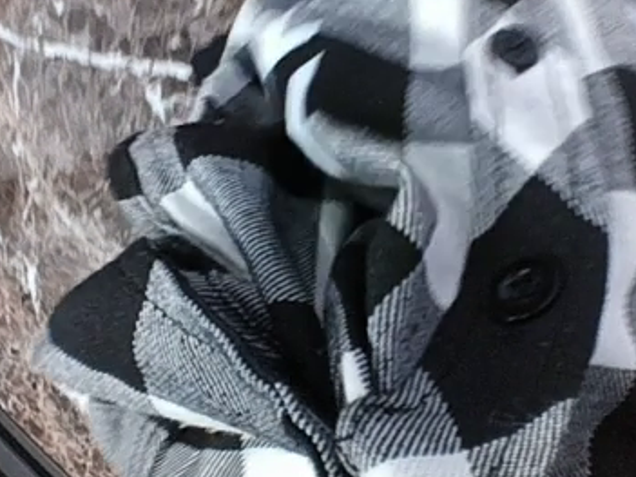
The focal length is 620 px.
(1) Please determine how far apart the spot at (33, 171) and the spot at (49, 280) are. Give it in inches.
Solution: 2.4 in
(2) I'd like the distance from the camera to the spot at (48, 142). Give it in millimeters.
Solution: 314 mm
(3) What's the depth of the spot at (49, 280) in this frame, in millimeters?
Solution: 313 mm
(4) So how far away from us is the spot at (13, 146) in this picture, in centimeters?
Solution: 32.4 cm
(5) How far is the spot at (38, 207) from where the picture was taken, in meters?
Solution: 0.316 m
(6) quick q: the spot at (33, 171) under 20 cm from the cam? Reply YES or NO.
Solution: NO
